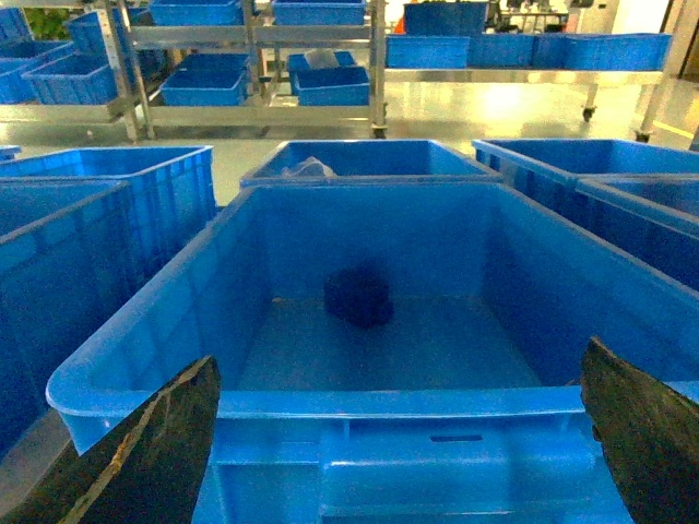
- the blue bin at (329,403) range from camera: 16.3 cm.
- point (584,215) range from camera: 56.1 cm.
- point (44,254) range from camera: 41.1 cm.
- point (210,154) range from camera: 99.1 cm.
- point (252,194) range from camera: 52.5 cm.
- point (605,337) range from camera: 32.2 cm.
